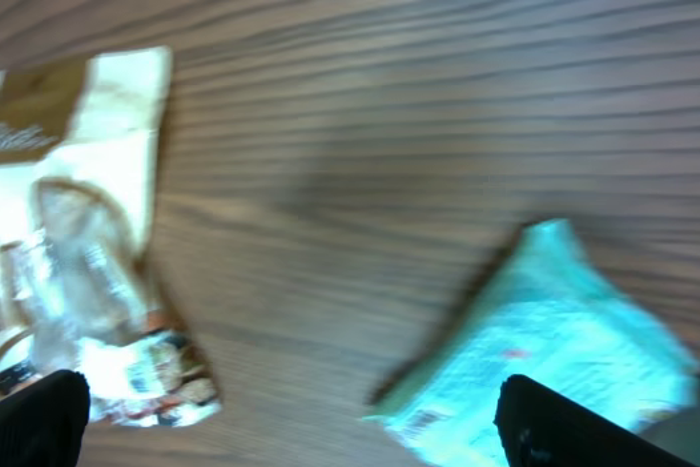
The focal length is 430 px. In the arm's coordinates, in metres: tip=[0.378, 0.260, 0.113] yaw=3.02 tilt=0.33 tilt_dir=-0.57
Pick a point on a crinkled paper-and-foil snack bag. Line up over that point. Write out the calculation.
Crinkled paper-and-foil snack bag: pixel (39, 147)
Going straight down, the gripper lands at: (370, 243)
Error right in the picture: about -0.155 m
Error up in the picture: about 0.042 m
Picture right, in the arm's axes = (cos(yaw), sin(yaw)) = (cos(3.02), sin(3.02)) = (-0.993, 0.121)
Picture up, in the arm's axes = (-sin(yaw), cos(yaw)) = (-0.121, -0.993)
Move = error right * picture right + error up * picture up = -0.155 * (-0.993, 0.121) + 0.042 * (-0.121, -0.993) = (0.149, -0.060) m
Goal = tip + move = (0.378, 0.260) + (0.149, -0.060) = (0.527, 0.200) m
Distance to move = sqrt(0.149^2 + (-0.060)^2) = 0.161 m
Lined up to begin with (within 0.02 m)? 0.161 >= 0.02, so no
